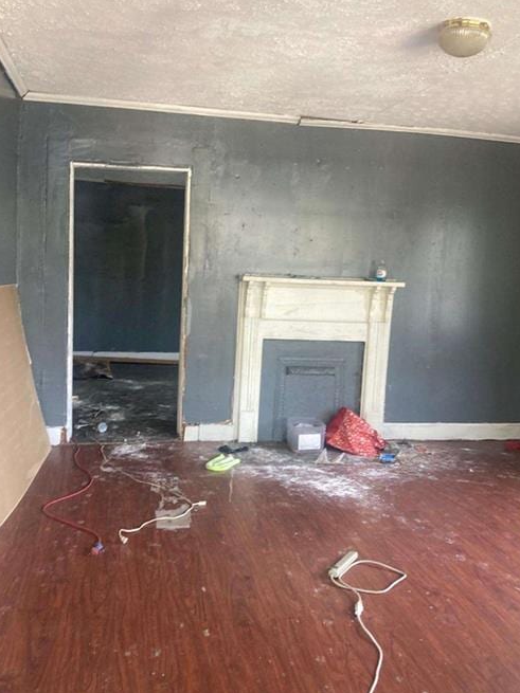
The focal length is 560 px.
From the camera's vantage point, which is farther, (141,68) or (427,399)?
(427,399)

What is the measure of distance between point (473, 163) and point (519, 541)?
2897mm

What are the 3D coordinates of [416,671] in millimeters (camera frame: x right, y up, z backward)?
(529, -1097, -1922)

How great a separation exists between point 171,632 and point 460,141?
3995 millimetres

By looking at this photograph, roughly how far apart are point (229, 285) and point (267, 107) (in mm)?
1284

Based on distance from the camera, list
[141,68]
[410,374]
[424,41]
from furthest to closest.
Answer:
[410,374] → [141,68] → [424,41]

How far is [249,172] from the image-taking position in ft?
13.6

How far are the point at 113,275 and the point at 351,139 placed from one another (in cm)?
428

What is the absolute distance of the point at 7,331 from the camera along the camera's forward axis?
341 cm

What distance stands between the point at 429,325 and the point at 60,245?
114 inches

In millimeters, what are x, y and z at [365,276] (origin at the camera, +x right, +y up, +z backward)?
(833, 551, -4409)

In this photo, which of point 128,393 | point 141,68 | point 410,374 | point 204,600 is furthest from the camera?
point 128,393

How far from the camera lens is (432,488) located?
3590mm

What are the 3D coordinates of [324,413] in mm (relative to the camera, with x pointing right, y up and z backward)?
(510, -526, -4452)

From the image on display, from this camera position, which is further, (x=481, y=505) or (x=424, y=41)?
(x=481, y=505)

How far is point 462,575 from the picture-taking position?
256 cm

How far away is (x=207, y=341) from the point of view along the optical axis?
4253mm

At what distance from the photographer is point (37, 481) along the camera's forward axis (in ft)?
11.1

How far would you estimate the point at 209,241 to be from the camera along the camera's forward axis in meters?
4.15

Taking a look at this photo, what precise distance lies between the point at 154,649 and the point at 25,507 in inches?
54.9

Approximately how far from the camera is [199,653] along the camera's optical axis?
1948mm

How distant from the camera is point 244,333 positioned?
4.23 meters

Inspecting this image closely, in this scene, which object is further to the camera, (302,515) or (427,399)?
(427,399)
